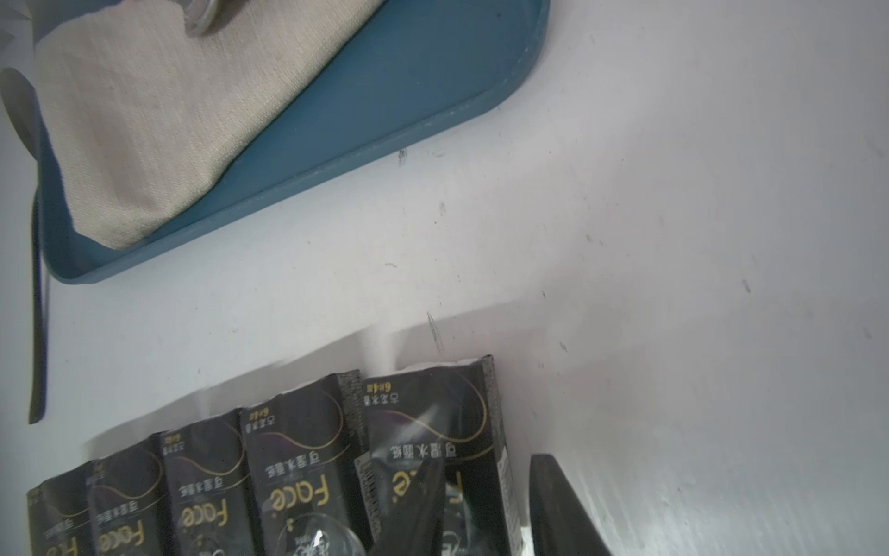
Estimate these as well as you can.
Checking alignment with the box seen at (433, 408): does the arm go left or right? left
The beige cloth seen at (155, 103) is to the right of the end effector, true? No
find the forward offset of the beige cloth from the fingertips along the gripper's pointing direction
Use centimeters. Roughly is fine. 12
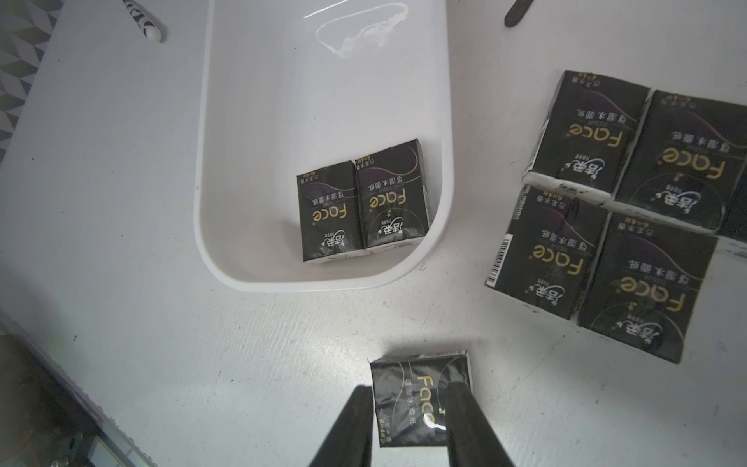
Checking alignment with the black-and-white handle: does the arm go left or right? left
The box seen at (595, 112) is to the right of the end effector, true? Yes
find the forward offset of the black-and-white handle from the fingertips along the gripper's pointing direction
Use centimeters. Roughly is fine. 29
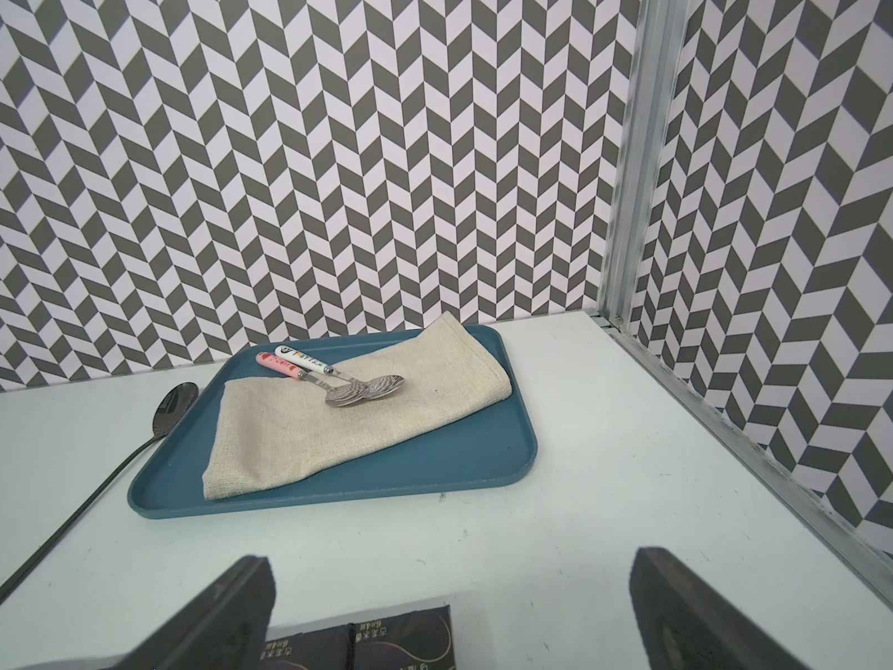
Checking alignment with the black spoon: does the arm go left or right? left
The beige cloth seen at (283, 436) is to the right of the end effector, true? No
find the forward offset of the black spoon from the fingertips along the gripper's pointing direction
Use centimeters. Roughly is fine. 24
